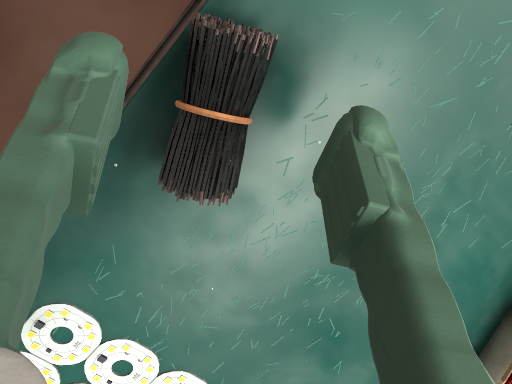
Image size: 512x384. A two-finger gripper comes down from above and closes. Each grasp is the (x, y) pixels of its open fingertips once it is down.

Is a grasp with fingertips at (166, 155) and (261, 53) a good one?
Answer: No

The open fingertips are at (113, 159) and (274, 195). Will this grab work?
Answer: Yes

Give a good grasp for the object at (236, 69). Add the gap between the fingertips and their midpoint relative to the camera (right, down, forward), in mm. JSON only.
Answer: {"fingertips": [[141, 89], [279, 121]], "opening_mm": 49, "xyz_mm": [-15, -30, 167]}

